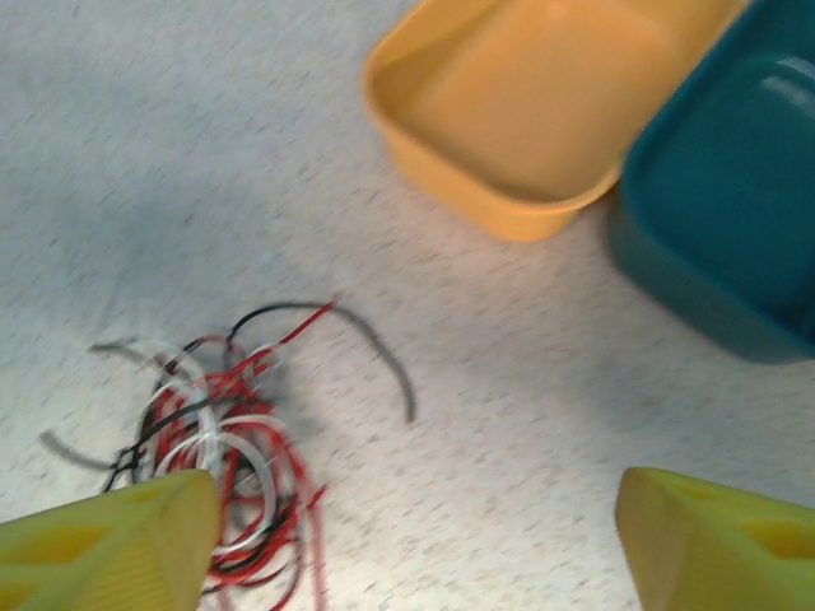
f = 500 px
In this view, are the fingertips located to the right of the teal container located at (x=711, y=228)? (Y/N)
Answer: N
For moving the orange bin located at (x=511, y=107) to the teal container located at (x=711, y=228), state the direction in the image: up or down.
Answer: down
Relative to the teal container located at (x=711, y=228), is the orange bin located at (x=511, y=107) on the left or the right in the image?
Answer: left
